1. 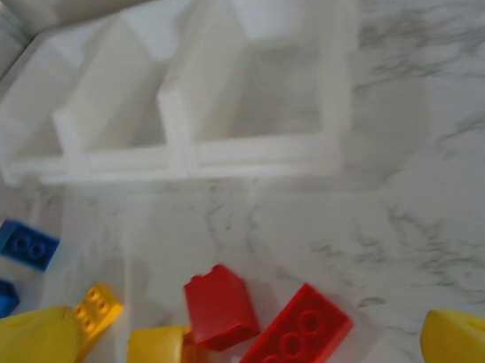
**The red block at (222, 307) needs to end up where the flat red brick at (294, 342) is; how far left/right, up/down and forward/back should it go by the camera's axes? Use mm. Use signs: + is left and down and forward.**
[-41, 15, -13]

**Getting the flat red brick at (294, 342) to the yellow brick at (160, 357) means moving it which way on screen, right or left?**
left

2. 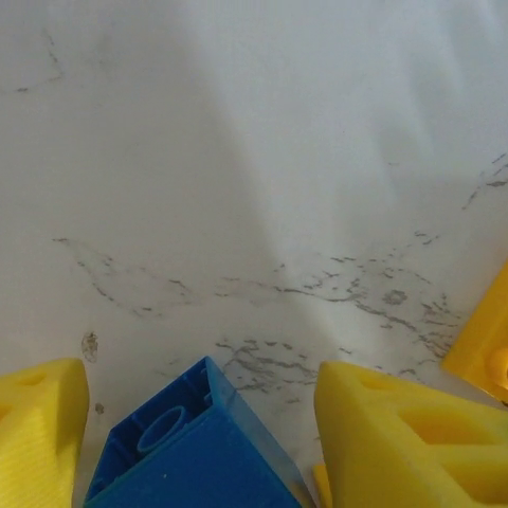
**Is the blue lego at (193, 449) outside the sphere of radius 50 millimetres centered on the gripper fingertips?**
No.

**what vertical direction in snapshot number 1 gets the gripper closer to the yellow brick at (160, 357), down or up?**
down

